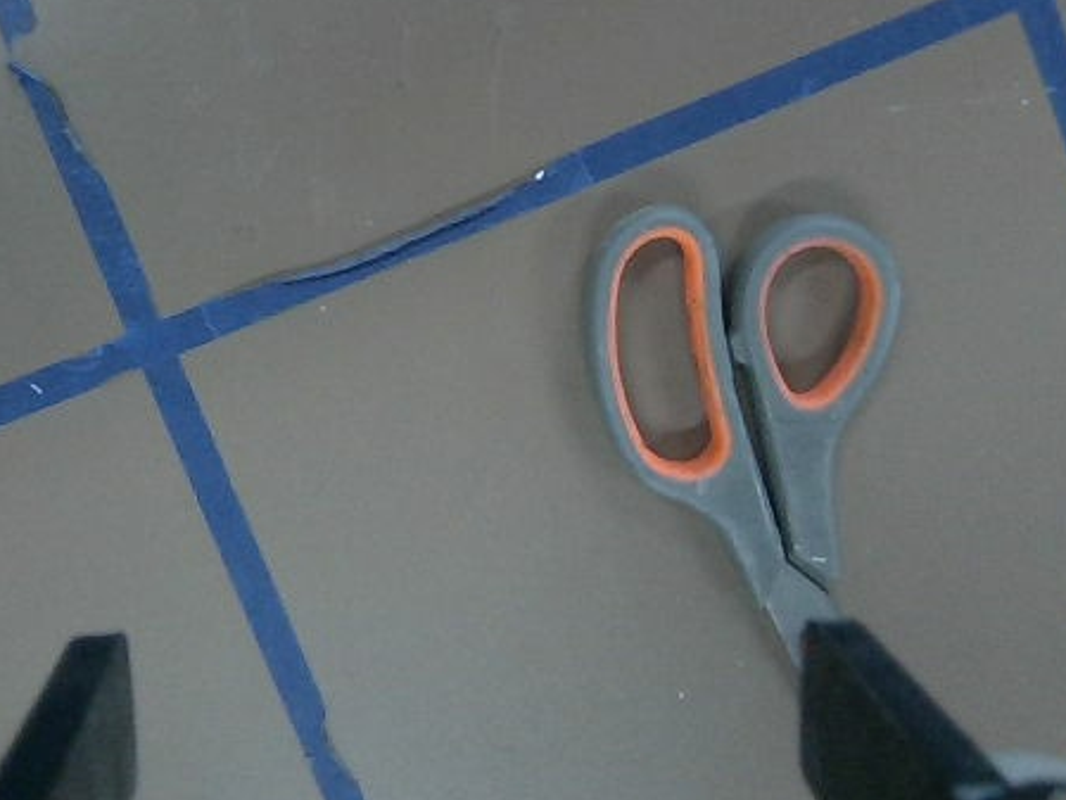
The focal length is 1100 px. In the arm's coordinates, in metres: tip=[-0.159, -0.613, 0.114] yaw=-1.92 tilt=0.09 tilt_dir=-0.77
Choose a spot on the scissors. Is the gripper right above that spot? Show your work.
Scissors: pixel (760, 475)
Going straight down, the gripper lands at: (412, 465)
Error right in the picture ≈ 0.088 m
Error up in the picture ≈ -0.004 m
Picture right, in the arm's axes = (cos(yaw), sin(yaw)) = (cos(-1.92), sin(-1.92)) = (-0.342, -0.940)
Picture up, in the arm's axes = (-sin(yaw), cos(yaw)) = (0.940, -0.342)
Move = error right × picture right + error up × picture up = 0.088 × (-0.342, -0.940) + (-0.004) × (0.940, -0.342) = (-0.034, -0.081) m
Goal = tip + move = (-0.159, -0.613) + (-0.034, -0.081) = (-0.193, -0.694) m
Length of the move = √((-0.034)² + (-0.081)²) = 0.088 m
Lined up (within 0.02 m)? 0.088 ≥ 0.02, so no
